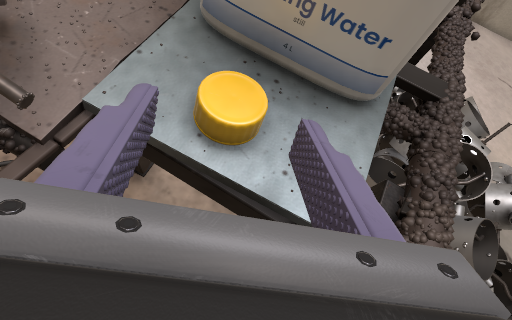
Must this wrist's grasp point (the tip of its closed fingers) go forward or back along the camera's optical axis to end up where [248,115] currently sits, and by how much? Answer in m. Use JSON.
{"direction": "forward", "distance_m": 0.033}

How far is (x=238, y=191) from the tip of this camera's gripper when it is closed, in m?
0.056

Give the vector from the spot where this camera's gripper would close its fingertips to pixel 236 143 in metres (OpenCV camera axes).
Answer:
(0.002, 0.009, 0.044)

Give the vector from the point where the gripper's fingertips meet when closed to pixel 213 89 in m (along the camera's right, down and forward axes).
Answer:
(-0.012, -0.026, 0.037)

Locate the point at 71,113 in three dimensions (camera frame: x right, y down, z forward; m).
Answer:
(-0.117, -0.029, 0.219)

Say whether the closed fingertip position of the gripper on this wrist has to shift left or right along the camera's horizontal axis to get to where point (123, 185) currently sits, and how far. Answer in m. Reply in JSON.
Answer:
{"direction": "left", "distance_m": 0.032}

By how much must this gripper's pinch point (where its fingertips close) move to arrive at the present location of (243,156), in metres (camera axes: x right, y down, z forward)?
(0.007, 0.017, 0.043)

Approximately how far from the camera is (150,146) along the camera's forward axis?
22.6cm

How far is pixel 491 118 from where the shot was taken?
1.245 m

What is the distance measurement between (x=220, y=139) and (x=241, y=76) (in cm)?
4.6

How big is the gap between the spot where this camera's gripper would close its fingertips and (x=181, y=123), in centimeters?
5.6

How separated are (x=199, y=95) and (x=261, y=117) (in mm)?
41

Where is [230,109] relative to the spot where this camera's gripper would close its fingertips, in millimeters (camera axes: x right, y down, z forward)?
(-1, -12, 32)

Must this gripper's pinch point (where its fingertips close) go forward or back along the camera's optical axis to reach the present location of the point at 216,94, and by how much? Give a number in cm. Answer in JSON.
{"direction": "forward", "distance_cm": 3.5}

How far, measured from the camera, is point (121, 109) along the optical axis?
0.135 meters

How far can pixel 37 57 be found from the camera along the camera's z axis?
23.1 centimetres

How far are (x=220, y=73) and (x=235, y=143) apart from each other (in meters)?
0.048

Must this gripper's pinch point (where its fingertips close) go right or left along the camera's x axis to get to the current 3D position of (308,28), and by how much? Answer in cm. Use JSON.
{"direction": "right", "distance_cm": 5.2}

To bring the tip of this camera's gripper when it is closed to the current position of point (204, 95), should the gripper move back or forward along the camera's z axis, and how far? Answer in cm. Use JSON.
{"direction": "forward", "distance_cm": 3.2}

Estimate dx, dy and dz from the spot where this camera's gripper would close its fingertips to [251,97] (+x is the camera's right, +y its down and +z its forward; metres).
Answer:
(0.012, -0.021, 0.042)
